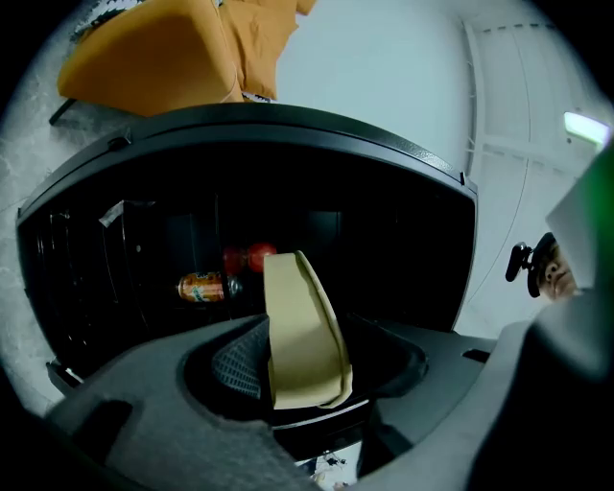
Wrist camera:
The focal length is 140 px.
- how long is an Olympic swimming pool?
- An Olympic swimming pool is 50 metres long.
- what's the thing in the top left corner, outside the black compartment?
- It looks like an orange-yellow chair.
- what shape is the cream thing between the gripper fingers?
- roughly a rectangular box
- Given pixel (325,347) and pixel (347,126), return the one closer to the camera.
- pixel (325,347)
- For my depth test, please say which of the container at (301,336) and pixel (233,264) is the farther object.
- pixel (233,264)
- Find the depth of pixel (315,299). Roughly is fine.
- 97 mm
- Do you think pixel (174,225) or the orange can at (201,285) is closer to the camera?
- the orange can at (201,285)
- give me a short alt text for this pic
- Wrist view of a gripper at a dark compartment
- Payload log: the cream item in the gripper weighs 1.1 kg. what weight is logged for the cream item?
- 1.1 kg
